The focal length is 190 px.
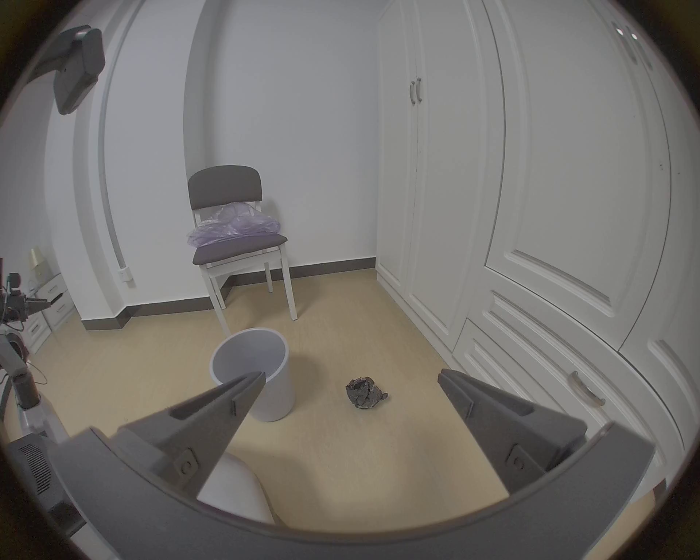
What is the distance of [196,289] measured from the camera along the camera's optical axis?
94.0cm

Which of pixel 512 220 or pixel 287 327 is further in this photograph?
pixel 287 327

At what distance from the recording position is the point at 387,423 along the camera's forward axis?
497mm

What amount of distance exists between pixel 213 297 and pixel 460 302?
0.925 meters

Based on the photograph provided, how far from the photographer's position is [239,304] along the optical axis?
107.5 centimetres

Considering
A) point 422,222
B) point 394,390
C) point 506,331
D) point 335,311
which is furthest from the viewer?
point 335,311

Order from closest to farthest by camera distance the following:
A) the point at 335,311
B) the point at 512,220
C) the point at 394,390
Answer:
1. the point at 512,220
2. the point at 394,390
3. the point at 335,311

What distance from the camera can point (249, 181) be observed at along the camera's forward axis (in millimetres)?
872

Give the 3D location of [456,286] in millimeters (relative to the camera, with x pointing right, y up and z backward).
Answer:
(365, -20, -593)

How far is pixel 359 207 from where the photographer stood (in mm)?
1294

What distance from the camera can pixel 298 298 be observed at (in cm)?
114.5

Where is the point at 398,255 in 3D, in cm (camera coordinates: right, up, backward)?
(25.5, 13.2, -96.4)

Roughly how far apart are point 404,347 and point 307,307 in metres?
0.575

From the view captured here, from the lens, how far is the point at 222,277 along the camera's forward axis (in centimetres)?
110.7

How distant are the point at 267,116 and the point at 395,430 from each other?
1640 mm

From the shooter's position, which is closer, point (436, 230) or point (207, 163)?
point (436, 230)

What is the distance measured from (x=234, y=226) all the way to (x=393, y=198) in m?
0.779

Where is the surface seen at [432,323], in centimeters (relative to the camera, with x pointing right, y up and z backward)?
(34.8, -18.1, -74.1)

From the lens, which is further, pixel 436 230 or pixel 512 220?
pixel 436 230

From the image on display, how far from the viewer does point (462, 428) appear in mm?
450

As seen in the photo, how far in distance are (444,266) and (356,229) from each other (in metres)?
0.850

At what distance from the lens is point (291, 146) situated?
99.8 cm

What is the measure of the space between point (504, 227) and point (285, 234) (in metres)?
1.209
